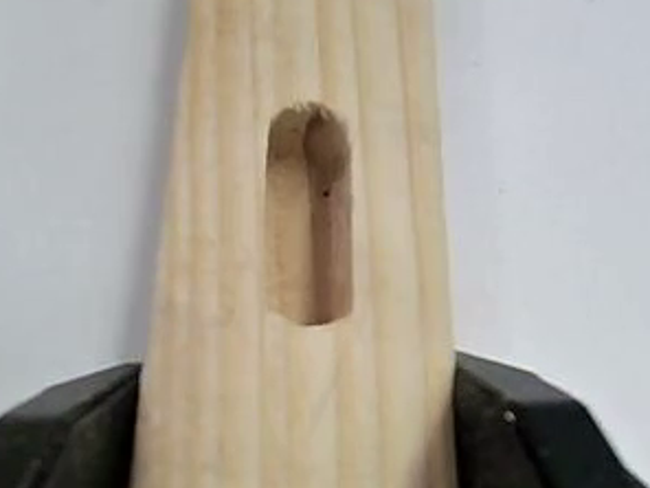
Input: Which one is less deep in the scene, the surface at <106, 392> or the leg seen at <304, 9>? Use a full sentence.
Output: Comparing the surface at <106, 392> with the leg seen at <304, 9>, the nearer to the camera is the surface at <106, 392>.
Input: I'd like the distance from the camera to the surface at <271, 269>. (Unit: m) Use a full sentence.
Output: The camera is separated from the surface at <271, 269> by 0.094 metres.
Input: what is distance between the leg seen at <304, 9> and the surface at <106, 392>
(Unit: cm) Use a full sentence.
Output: Measured in 3D, the distance from the leg seen at <304, 9> to the surface at <106, 392> is 6.6 centimetres.
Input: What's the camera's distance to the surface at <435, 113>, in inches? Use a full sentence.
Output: The distance from the camera to the surface at <435, 113> is 4.0 inches.
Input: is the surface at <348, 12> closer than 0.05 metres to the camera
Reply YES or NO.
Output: NO
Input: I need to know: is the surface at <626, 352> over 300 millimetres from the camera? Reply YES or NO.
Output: NO
